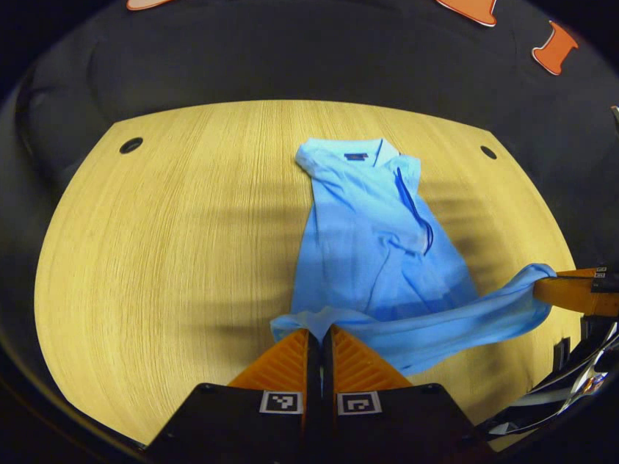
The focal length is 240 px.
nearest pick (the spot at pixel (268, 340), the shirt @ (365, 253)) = the spot at pixel (268, 340)
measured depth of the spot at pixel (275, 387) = 8.0 centimetres
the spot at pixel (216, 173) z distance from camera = 34.9 centimetres
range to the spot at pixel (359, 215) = 30.3 centimetres
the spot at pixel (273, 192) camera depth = 33.3 centimetres
